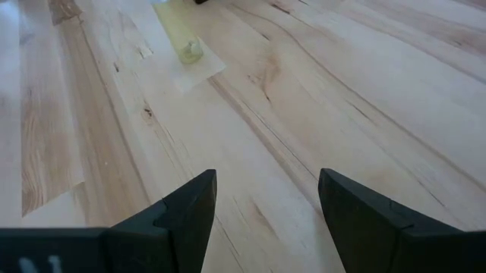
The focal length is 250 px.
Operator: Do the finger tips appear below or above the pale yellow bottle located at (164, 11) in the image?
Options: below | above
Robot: below
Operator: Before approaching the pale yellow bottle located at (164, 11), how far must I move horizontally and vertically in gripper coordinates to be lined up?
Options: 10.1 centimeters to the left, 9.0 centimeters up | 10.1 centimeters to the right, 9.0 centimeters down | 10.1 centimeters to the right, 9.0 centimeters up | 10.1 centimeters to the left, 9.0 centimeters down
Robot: 10.1 centimeters to the left, 9.0 centimeters up
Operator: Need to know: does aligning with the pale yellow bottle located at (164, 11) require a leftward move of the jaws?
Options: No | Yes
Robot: Yes
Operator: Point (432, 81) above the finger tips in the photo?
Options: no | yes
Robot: yes
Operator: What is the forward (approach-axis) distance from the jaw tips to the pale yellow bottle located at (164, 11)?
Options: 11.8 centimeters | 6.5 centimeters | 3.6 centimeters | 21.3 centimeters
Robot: 21.3 centimeters
